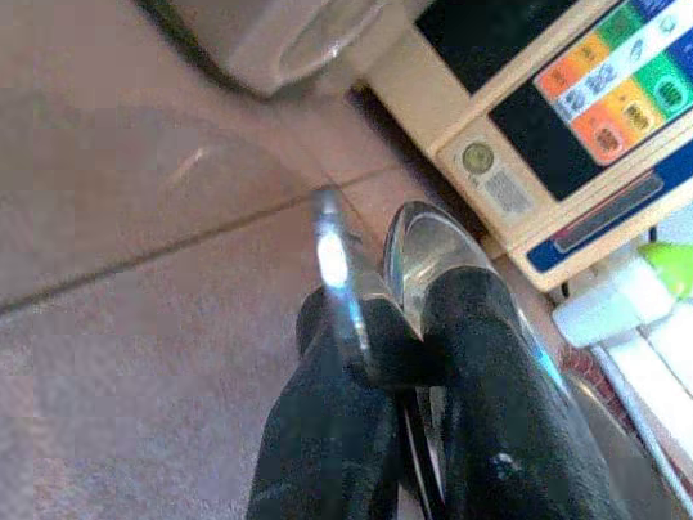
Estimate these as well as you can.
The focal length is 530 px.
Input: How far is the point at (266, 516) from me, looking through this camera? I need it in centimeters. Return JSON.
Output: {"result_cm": 5.6}
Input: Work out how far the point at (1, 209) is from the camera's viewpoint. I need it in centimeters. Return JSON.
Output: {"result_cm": 12.4}
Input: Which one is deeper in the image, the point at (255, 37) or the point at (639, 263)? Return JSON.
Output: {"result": "point at (639, 263)"}
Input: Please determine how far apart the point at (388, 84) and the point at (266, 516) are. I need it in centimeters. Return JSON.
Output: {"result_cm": 31.3}
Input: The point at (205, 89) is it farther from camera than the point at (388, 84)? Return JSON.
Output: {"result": false}
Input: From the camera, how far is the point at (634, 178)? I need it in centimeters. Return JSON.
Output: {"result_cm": 29.8}
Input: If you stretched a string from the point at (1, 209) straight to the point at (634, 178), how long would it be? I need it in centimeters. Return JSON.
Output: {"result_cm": 30.8}
